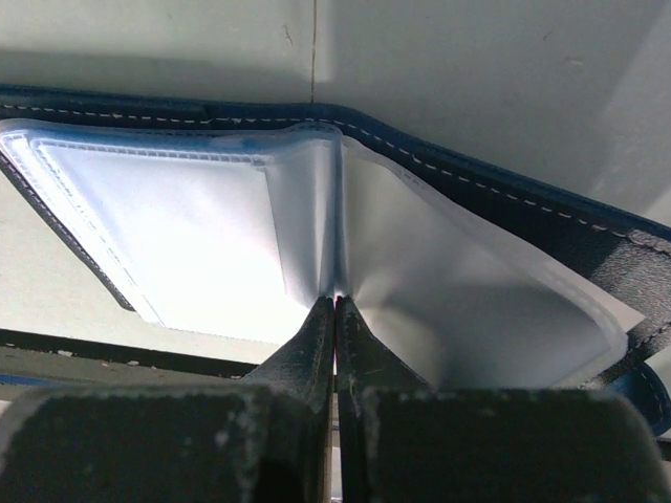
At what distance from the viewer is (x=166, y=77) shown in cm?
8.9

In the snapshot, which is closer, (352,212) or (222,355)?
(352,212)

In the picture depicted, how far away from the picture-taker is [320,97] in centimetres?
8.9

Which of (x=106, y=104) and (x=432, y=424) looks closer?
(x=432, y=424)

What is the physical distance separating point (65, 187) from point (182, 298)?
0.176ft

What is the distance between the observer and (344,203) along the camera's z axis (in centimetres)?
10.3

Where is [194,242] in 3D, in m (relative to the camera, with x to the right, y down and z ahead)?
(-0.037, -0.002, 0.119)

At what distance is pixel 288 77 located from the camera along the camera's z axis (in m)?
0.09

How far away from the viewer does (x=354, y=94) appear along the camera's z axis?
87 millimetres

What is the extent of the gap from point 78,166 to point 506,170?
0.304 feet

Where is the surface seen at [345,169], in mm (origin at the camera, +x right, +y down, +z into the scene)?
(2, -17, 96)

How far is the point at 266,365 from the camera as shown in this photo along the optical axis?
3.47 inches

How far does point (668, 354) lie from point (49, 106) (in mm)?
204

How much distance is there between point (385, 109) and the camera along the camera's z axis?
0.293 ft

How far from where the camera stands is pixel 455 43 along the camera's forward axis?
0.251 ft

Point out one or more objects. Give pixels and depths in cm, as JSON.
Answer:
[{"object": "card holder", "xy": [518, 215], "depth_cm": 9.3}]

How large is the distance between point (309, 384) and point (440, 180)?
0.05 m

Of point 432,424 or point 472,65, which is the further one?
point 472,65
